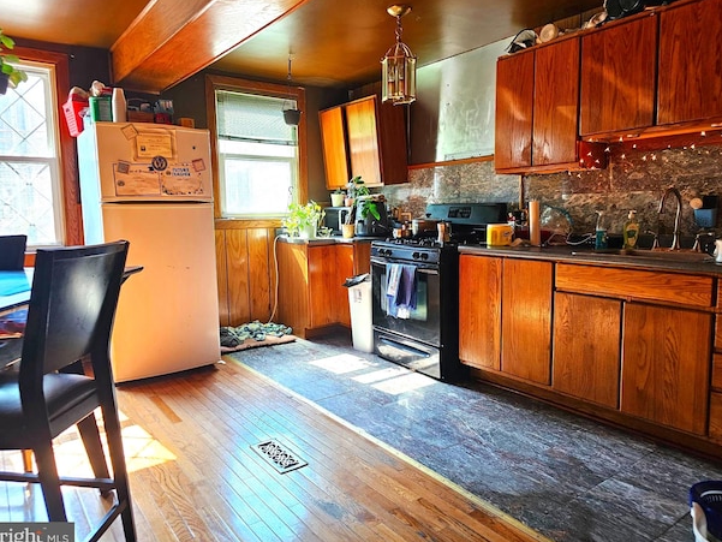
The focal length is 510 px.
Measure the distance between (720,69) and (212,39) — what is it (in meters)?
2.54

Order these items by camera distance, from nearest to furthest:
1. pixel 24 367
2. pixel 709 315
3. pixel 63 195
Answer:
pixel 24 367 → pixel 709 315 → pixel 63 195

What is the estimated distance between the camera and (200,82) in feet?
14.2

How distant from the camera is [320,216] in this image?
15.5ft

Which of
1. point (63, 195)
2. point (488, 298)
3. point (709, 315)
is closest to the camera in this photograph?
point (709, 315)

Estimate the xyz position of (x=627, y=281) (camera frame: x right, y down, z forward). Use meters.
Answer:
(1.25, 0.05, 2.36)

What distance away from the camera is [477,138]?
3.82 m

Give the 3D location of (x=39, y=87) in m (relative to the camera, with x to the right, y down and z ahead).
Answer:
(-2.35, -1.34, 3.69)

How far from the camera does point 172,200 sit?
11.2 ft

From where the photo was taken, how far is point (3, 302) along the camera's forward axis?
4.99ft

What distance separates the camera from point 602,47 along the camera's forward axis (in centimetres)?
267

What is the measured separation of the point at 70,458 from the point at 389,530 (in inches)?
61.2

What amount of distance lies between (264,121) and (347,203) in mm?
1089

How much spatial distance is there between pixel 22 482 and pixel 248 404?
4.04 ft

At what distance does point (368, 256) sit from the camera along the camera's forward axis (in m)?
4.29

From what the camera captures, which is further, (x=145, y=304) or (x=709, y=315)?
(x=145, y=304)

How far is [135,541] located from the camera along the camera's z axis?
1.73m

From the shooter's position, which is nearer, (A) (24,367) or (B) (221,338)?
(A) (24,367)

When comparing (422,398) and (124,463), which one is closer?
(124,463)

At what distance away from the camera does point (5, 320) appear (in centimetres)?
158

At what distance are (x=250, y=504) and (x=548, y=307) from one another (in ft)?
5.81

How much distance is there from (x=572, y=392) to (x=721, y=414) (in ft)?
2.20

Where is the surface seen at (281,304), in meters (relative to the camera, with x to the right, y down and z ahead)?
(-0.74, 0.31, 4.75)
